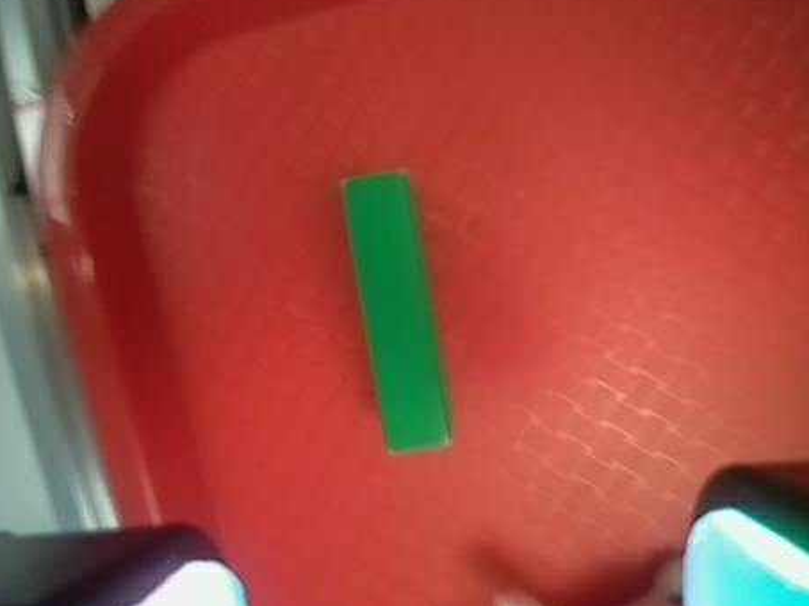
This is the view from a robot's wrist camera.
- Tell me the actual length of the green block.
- Looks like 6 cm.
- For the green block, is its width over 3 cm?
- No.
